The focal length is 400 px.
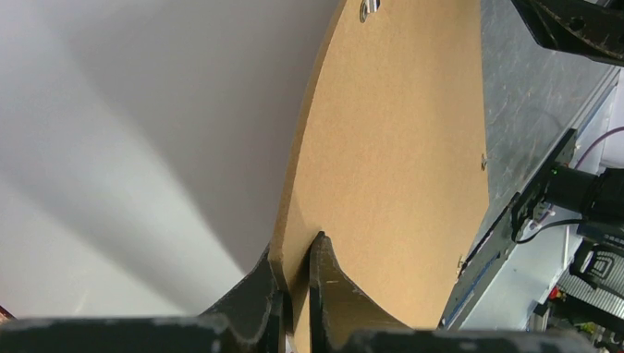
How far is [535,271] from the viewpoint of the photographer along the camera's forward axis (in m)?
0.824

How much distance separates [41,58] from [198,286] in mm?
143

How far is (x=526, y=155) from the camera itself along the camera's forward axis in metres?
0.557

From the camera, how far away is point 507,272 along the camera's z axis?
0.676 metres

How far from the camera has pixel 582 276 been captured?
11.042ft

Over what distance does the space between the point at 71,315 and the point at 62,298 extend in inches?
0.45

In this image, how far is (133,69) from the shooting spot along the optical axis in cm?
17.1

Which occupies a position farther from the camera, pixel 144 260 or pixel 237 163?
pixel 237 163

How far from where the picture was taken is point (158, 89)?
0.594ft

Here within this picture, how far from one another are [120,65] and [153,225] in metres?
0.079

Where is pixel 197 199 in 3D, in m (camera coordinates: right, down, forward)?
(-0.062, 0.012, 0.213)

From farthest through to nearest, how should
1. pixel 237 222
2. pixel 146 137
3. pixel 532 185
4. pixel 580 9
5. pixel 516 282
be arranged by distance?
pixel 516 282, pixel 532 185, pixel 580 9, pixel 237 222, pixel 146 137

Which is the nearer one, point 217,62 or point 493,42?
point 217,62

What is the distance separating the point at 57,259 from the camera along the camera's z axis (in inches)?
6.77

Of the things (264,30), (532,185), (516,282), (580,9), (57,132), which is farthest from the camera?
(516,282)

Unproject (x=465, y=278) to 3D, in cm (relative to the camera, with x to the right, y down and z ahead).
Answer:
(21.0, 14.1, 54.8)

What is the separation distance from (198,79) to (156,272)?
103mm

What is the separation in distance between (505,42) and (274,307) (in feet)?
1.348

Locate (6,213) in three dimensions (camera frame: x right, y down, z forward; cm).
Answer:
(-12.1, 1.5, 15.4)

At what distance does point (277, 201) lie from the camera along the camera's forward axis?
256 mm

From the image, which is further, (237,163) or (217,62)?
(237,163)

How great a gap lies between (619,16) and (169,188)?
0.282 metres

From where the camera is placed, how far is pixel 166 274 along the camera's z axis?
0.215 metres
